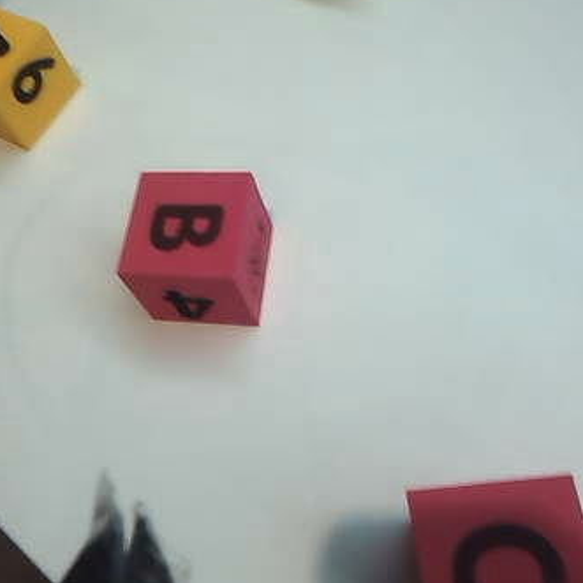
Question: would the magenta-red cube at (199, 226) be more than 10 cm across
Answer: Nope

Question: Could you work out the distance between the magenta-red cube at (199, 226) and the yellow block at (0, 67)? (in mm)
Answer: Around 153 mm

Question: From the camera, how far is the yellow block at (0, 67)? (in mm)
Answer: Around 410 mm

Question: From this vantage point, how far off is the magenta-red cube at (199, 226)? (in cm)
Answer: Around 33.0 cm

